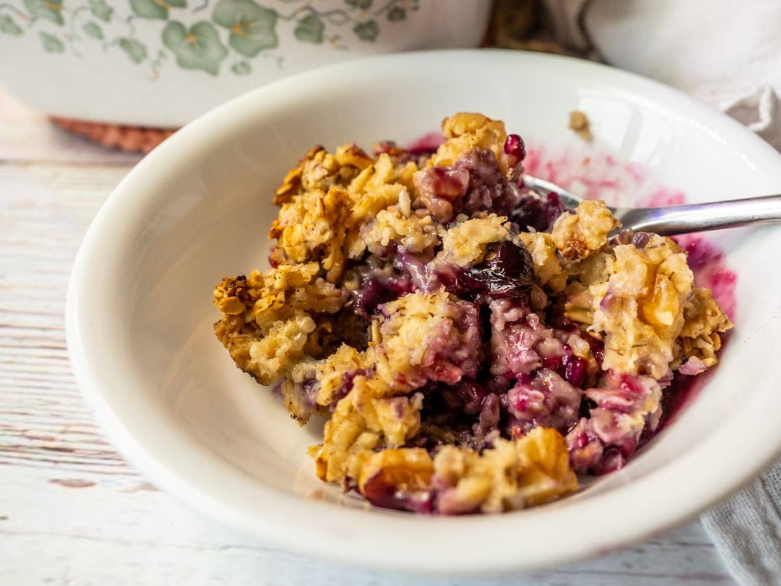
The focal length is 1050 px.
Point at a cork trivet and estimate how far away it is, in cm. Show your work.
Pixel: (116, 133)
Endpoints: (52, 121), (163, 140)
Size in pixels = √((163 - 52)² + (140 - 121)²) = 113 px
Actual size ≈ 3.3 cm
Distance = focal length × actual size / size in pixels = 1050 × 3.3 / 113 = 30.7 cm
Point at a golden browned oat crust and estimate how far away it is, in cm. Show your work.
Pixel: (413, 323)
Endpoints: (218, 308), (718, 335)
Size in pixels = √((718 - 218)² + (335 - 308)²) = 501 px
Actual size ≈ 10.1 cm
Distance = focal length × actual size / size in pixels = 1050 × 10.1 / 501 = 21.2 cm
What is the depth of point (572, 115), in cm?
25.1
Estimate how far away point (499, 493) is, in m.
0.18
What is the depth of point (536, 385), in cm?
20.3
